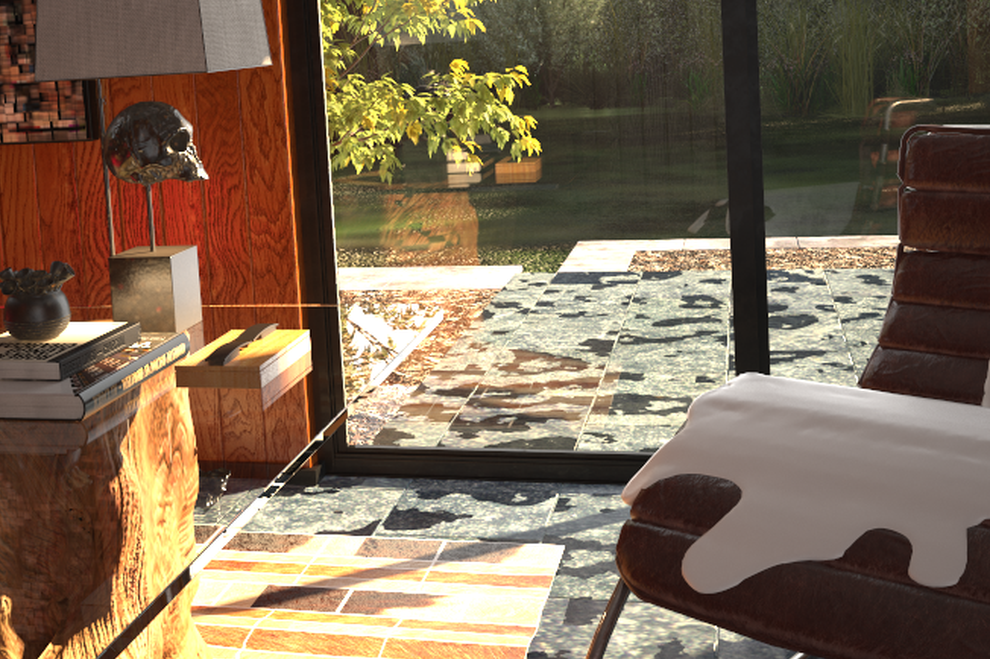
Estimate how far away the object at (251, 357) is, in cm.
208.5
